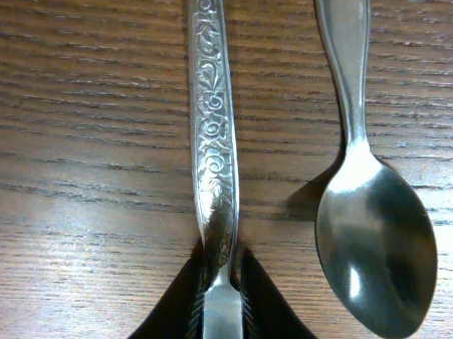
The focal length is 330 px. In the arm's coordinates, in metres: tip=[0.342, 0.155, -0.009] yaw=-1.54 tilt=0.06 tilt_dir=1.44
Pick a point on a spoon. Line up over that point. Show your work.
Spoon: at (375, 233)
Where the gripper would land: (221, 274)
Error right in the picture ≈ 0.038 m
Error up in the picture ≈ 0.021 m
Picture right, in the arm's axes = (cos(yaw), sin(yaw)) = (cos(-1.54), sin(-1.54)) = (0.031, -1.000)
Picture up, in the arm's axes = (-sin(yaw), cos(yaw)) = (1.000, 0.031)
Move = error right · picture right + error up · picture up = 0.038 · (0.031, -1.000) + 0.021 · (1.000, 0.031) = (0.022, -0.037) m
Target = tip + move = (0.342, 0.155) + (0.022, -0.037) = (0.364, 0.118) m
Distance to move = √(0.022² + (-0.037)²) = 0.043 m
Lined up to begin with (within 0.02 m)? 0.043 ≥ 0.02, so no
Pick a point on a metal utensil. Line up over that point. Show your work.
Metal utensil: at (211, 96)
Where the gripper would land: (221, 274)
Error right in the picture ≈ -0.002 m
Error up in the picture ≈ 0.053 m
Picture right, in the arm's axes = (cos(yaw), sin(yaw)) = (cos(-1.54), sin(-1.54)) = (0.031, -1.000)
Picture up, in the arm's axes = (-sin(yaw), cos(yaw)) = (1.000, 0.031)
Move = error right · picture right + error up · picture up = -0.002 · (0.031, -1.000) + 0.053 · (1.000, 0.031) = (0.053, 0.004) m
Target = tip + move = (0.342, 0.155) + (0.053, 0.004) = (0.395, 0.159) m
Distance to move = √(0.053² + 0.004²) = 0.053 m
Lined up to begin with (within 0.02 m)? 0.053 ≥ 0.02, so no
